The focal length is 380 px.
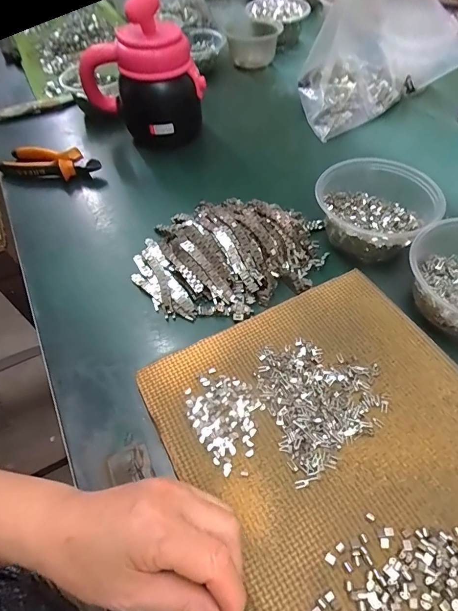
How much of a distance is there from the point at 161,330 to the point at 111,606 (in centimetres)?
23.5

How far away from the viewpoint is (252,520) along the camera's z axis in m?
0.274

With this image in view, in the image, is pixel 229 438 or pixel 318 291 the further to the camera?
pixel 318 291

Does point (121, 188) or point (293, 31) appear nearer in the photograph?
point (121, 188)

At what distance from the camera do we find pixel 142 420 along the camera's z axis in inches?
13.33

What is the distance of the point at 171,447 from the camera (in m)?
0.310

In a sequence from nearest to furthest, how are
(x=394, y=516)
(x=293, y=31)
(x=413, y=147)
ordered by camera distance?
(x=394, y=516) → (x=413, y=147) → (x=293, y=31)

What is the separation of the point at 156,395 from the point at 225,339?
0.084 meters

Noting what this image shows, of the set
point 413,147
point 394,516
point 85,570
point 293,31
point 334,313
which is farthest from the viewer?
point 293,31

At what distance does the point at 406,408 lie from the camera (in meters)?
0.323

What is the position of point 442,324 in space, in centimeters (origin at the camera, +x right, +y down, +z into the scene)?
(20.2, 1.8, 35.6)

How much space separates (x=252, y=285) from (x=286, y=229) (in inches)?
3.05

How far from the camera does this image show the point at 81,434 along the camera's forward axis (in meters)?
0.333

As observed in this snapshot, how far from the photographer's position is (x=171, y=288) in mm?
415

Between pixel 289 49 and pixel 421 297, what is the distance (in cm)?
67.5

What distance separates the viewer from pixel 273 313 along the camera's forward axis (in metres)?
0.395

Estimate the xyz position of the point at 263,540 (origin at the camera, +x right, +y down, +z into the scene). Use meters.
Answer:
(0.024, 0.167, 0.265)

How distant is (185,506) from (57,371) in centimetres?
20.6

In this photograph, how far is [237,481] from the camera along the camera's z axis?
0.958 ft

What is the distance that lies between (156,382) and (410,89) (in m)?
0.635

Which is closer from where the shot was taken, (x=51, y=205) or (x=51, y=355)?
(x=51, y=355)

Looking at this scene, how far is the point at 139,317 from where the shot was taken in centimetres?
40.3

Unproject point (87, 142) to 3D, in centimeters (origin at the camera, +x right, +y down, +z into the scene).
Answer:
(-22.1, -25.4, 60.8)
